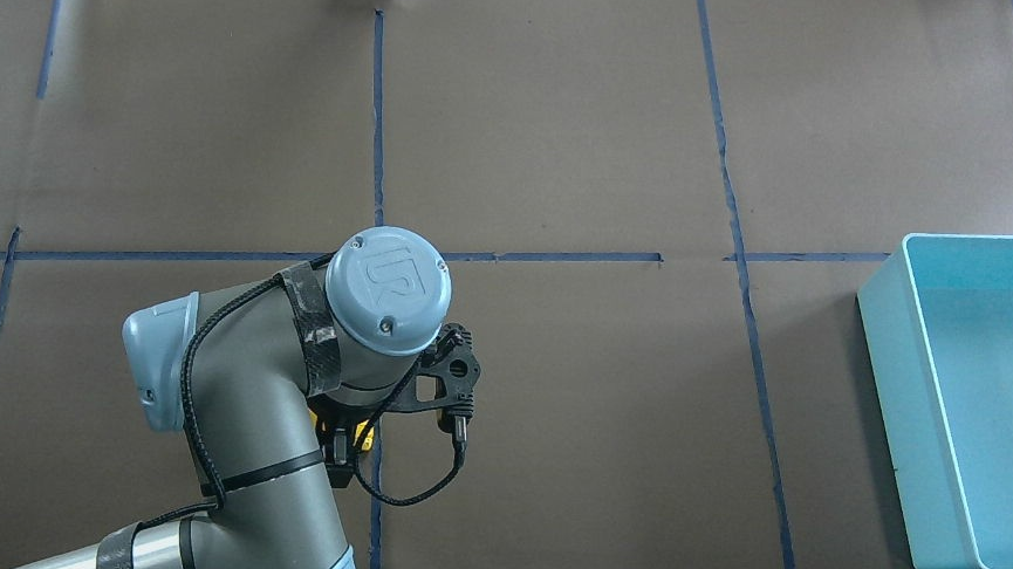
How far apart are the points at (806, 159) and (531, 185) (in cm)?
32.0
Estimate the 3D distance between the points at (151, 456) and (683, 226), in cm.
62.5
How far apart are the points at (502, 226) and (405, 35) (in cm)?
28.9
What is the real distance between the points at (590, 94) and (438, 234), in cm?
26.5
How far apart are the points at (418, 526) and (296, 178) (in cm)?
41.5
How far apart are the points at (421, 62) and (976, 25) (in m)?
0.696
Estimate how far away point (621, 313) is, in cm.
88.1
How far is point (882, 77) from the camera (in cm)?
98.7
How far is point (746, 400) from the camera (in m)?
0.847
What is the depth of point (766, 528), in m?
0.795
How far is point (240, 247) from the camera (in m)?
0.902
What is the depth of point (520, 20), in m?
1.021
